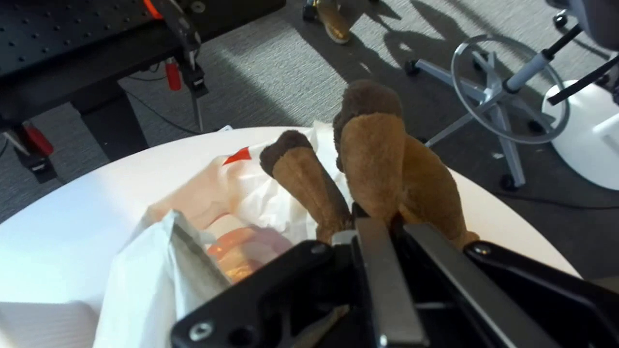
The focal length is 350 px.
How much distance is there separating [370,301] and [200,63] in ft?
4.985

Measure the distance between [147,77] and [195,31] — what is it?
3.445 ft

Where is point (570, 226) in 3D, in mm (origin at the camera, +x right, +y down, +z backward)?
(1049, 204, -1439)

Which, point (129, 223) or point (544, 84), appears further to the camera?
point (544, 84)

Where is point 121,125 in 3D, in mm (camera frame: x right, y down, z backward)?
(-350, -94, -655)

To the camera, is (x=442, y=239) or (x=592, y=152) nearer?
(x=442, y=239)

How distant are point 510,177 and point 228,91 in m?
1.188

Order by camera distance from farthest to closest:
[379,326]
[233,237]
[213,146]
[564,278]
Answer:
[213,146] > [233,237] > [564,278] > [379,326]

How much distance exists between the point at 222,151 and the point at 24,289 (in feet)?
0.888

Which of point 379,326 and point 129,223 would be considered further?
point 129,223

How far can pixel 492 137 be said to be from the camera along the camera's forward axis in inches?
60.41

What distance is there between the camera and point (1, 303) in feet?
0.861

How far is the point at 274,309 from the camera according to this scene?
9.3cm

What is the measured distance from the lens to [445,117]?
152.8 cm

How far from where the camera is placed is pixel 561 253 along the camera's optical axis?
1389 mm

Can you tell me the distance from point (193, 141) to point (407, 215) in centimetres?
40.4

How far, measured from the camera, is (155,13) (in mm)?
474

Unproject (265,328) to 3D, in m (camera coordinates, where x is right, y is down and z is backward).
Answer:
(-0.011, 0.037, -0.085)

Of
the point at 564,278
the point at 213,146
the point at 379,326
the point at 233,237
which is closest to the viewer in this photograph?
the point at 379,326

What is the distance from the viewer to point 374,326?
0.078 metres

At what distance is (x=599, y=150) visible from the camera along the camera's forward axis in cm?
157.3

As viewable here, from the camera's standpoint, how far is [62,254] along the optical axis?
41.3 cm
